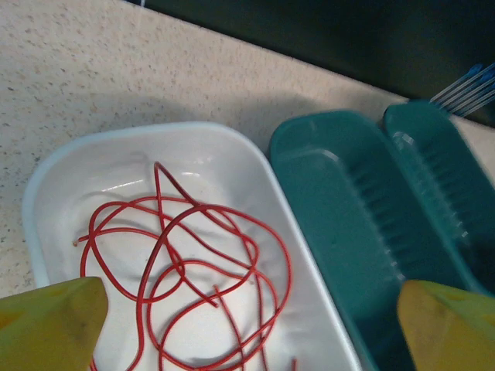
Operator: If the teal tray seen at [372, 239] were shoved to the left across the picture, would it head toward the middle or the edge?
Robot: The middle.
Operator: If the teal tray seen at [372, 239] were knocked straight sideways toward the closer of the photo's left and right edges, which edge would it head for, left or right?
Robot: Right.
